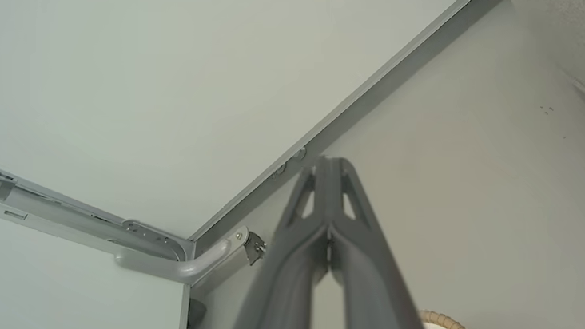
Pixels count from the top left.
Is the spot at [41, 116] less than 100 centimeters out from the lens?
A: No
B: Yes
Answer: B
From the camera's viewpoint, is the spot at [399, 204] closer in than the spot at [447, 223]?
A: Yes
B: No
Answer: B
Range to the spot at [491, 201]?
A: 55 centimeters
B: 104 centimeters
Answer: A
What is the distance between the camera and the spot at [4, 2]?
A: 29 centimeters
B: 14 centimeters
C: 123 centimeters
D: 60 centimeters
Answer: D
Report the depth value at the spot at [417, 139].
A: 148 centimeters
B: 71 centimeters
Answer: B
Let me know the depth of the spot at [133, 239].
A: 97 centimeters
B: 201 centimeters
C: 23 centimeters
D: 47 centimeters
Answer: A
